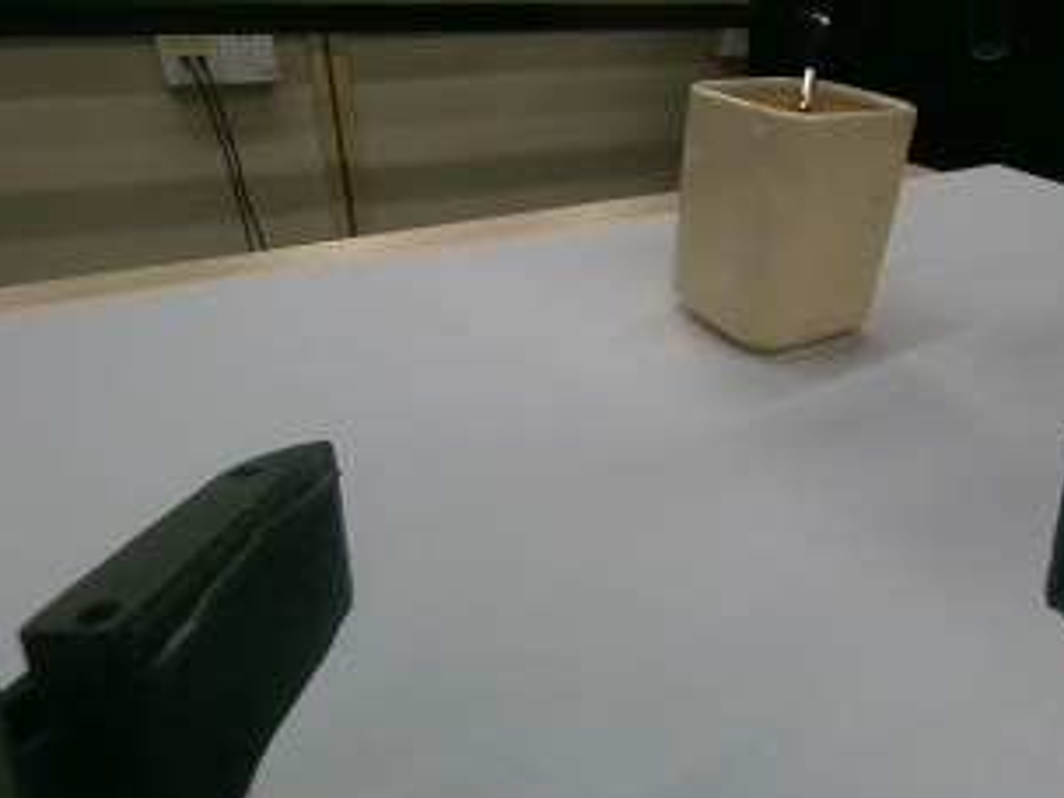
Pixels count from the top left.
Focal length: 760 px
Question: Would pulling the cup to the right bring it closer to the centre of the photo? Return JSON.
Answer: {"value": "no"}

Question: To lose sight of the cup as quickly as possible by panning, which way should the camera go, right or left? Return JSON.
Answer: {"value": "left"}

